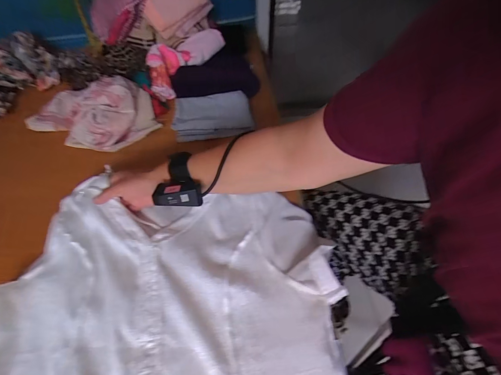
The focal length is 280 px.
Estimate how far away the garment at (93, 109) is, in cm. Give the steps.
Opposite edges: (31, 130), (146, 91)
Real size ≈ 29.0 cm
Apparent size = √((146 − 31)² + (130 − 91)²) = 121 px
Distance = focal length × real size / apparent size = 280 × 29.0 / 121 = 67.1 cm
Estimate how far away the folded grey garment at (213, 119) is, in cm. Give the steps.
Opposite edges: (171, 124), (251, 114)
Real size ≈ 18.9 cm
Apparent size = √((251 − 171)² + (124 − 114)²) = 81 px
Distance = focal length × real size / apparent size = 280 × 18.9 / 81 = 65.3 cm
